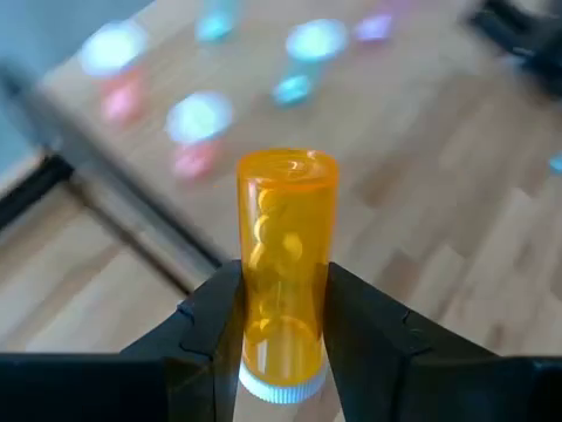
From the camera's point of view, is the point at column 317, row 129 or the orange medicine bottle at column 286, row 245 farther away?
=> The point at column 317, row 129
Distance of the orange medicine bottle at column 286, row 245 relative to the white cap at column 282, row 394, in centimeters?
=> 4.1 cm
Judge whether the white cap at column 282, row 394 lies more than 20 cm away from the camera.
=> No
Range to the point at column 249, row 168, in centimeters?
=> 8.9 cm
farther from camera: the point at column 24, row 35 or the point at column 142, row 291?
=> The point at column 24, row 35
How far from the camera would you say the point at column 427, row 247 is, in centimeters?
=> 46.1 cm
